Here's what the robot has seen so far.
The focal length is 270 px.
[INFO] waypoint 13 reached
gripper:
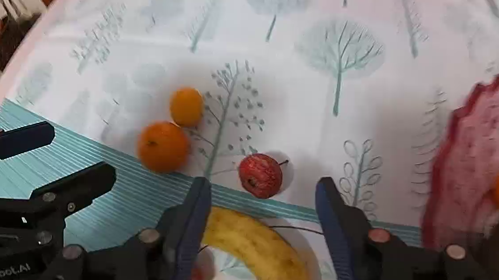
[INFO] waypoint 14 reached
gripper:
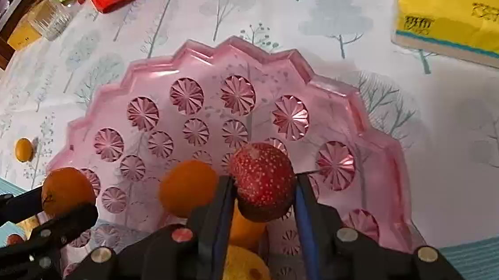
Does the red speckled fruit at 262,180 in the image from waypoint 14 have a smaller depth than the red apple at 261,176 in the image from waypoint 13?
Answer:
yes
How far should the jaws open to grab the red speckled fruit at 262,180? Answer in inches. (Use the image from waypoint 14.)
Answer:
1.0
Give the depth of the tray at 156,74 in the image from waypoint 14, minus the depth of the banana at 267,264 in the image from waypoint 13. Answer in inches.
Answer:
1.4
